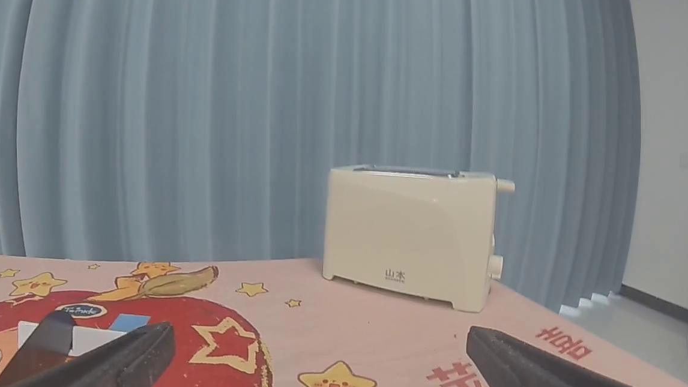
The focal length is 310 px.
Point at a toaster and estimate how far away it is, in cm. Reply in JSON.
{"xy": [401, 230], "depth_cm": 37.6}
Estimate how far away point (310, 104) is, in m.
0.994
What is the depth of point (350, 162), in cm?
104.8
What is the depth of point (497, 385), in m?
0.076
